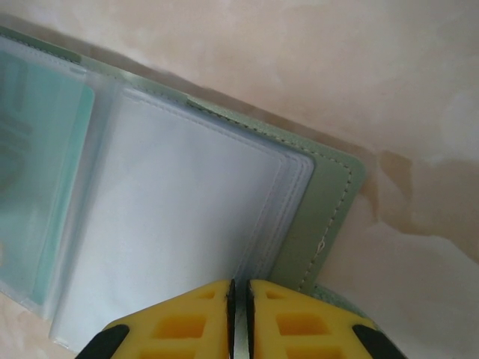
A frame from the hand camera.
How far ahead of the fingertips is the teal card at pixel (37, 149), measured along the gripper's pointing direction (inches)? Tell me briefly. 1.2 inches ahead.
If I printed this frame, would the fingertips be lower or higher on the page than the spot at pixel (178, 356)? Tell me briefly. In the frame, the fingertips appear higher than the spot at pixel (178, 356).
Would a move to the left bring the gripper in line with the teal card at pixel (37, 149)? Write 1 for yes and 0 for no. 1
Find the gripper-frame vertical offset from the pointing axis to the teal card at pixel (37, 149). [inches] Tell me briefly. Move 1.5 inches up.
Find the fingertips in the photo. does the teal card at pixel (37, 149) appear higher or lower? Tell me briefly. The teal card at pixel (37, 149) is higher in the photo.
